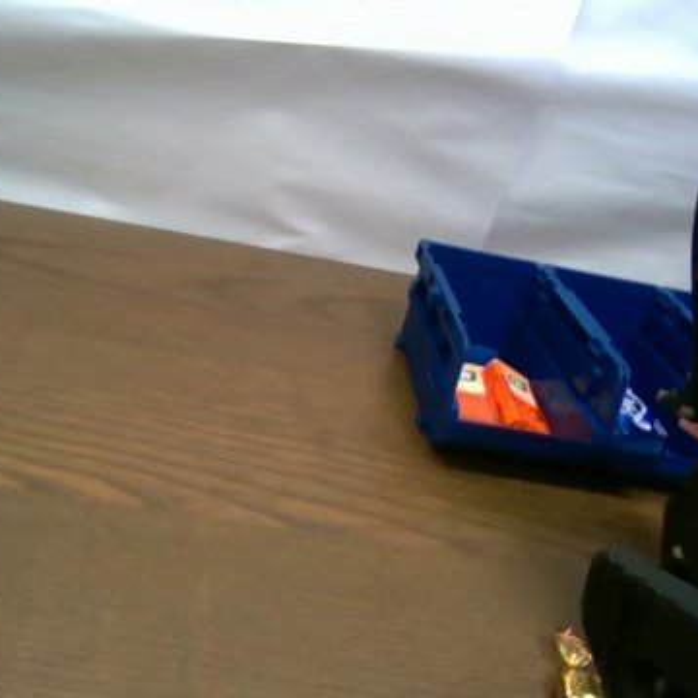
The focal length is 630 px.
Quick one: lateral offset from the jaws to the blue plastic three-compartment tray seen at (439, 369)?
right by 9.1 cm

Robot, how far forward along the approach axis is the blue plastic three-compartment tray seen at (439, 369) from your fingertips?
28.8 cm

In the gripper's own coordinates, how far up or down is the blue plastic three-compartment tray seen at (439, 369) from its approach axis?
down by 11.5 cm

